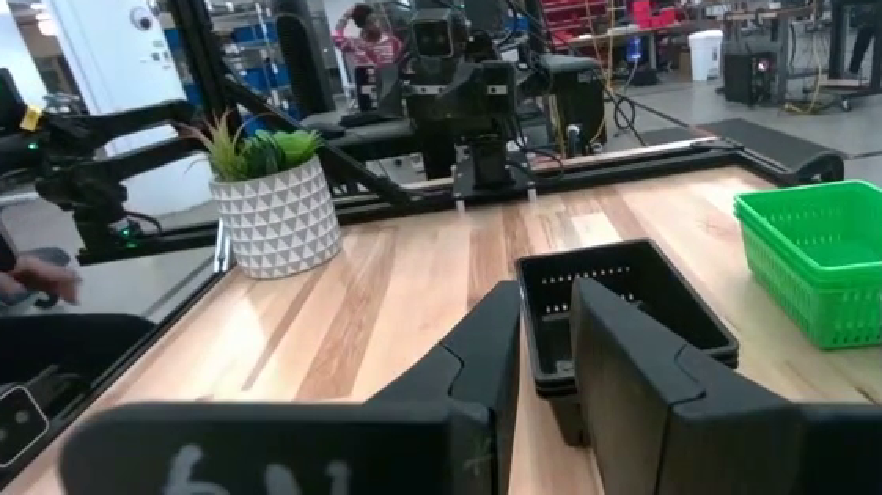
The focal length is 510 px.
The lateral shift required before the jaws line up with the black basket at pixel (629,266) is 10.0 cm to the right.
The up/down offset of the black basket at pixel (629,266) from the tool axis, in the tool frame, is 13.3 cm down.
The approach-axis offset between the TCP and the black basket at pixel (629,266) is 28.3 cm.
